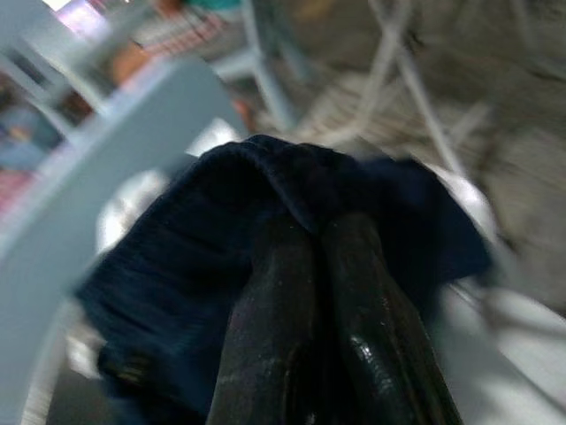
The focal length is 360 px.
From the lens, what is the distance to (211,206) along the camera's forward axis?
4.11 inches

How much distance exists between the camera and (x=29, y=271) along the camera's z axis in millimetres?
307

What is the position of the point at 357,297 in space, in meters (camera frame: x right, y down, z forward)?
(0.013, 0.015, 0.062)

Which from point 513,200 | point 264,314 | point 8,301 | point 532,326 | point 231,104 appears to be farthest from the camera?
point 513,200

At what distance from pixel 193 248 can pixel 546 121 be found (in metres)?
1.093

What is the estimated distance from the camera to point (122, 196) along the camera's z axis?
346 millimetres

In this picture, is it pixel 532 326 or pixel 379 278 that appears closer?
pixel 379 278

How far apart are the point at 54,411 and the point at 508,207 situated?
929 millimetres

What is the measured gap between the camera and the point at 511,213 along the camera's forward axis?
0.842 m

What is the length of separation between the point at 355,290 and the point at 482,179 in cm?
97.0

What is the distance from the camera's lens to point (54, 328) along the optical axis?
32.7cm

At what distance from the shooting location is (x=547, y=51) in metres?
1.029

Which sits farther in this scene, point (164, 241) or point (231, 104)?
point (231, 104)

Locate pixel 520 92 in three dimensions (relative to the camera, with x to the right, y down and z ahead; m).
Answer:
(0.655, -0.333, 0.985)

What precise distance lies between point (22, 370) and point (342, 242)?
36.5cm

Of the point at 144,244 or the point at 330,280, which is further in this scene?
the point at 144,244

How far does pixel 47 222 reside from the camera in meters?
0.312

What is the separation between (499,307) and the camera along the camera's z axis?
0.596 ft

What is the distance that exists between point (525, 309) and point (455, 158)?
704 mm

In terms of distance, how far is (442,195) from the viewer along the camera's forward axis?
0.485 feet

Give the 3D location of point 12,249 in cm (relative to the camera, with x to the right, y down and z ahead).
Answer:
(-22.8, 3.1, 29.8)

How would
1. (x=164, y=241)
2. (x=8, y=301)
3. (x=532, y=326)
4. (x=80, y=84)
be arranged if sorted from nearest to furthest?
1. (x=164, y=241)
2. (x=532, y=326)
3. (x=8, y=301)
4. (x=80, y=84)

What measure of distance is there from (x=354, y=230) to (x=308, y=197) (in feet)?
0.051
